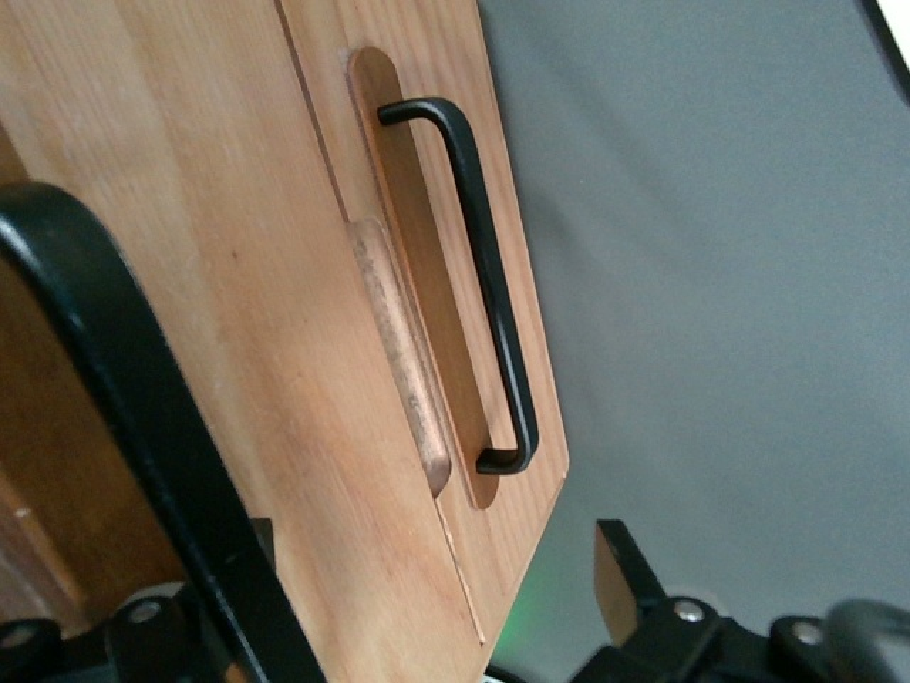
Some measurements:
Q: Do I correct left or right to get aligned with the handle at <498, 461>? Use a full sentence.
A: To bring the tool in line with the handle at <498, 461>, nudge it right.
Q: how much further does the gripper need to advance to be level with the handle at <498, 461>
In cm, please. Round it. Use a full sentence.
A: Along the gripper's pointing direction, the handle at <498, 461> lies ahead of the fingertips by 10 centimeters.
